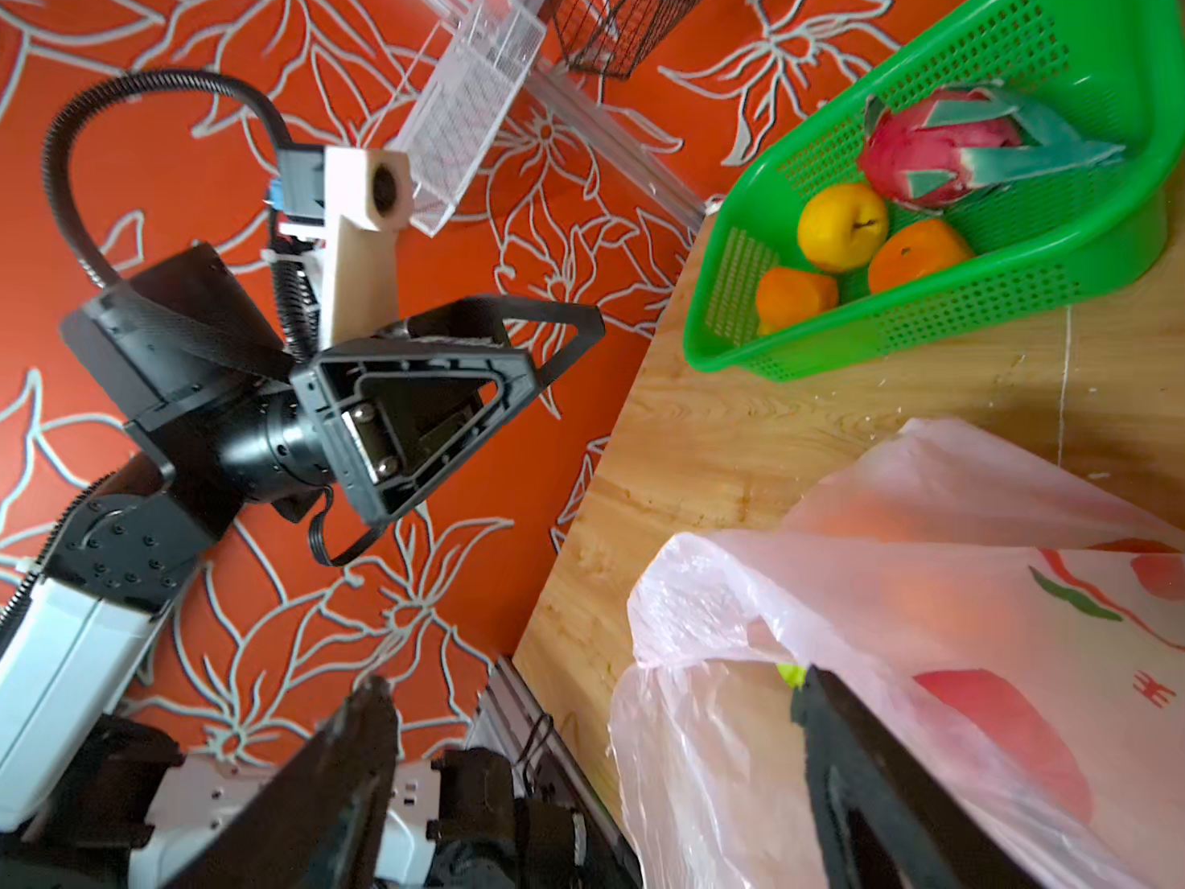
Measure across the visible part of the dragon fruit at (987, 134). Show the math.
Physical size ≈ 7.3 cm
Edges: (982, 86), (994, 186)
Apparent size = √((994 − 982)² + (186 − 86)²) = 101 px
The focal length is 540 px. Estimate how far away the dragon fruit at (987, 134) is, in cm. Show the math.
Depth = focal length × physical size / apparent size = 540 × 7.3 / 101 = 39.0 cm
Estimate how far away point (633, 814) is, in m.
0.319
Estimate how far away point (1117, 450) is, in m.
0.302
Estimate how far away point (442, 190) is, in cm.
60.5
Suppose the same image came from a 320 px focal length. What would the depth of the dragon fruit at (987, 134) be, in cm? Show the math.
Depth = focal length × physical size / apparent size = 320 × 7.3 / 101 = 23.1 cm
